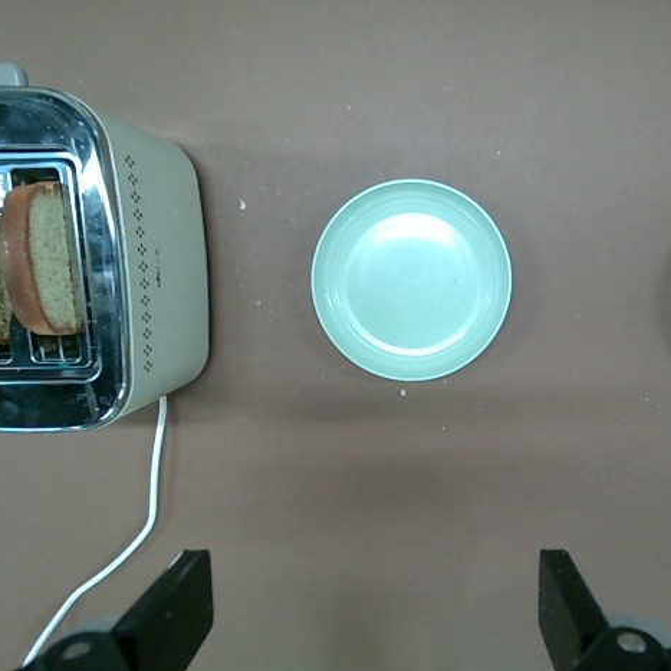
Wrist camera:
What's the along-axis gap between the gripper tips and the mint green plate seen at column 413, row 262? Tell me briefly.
Around 16.2 inches forward.
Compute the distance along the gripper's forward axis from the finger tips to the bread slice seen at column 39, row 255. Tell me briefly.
8.2 inches in the pointing direction.
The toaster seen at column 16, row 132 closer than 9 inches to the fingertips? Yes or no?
No.
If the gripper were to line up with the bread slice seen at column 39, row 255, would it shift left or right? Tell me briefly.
Left for the bread slice seen at column 39, row 255.
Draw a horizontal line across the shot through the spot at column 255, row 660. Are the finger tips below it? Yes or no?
No.
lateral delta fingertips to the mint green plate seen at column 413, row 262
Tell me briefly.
0.4 inches to the right, approximately.
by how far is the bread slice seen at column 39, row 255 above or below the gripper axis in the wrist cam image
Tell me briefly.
It's 4.2 inches up.
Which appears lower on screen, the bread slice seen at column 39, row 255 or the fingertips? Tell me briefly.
The fingertips are lower in the 2D image.
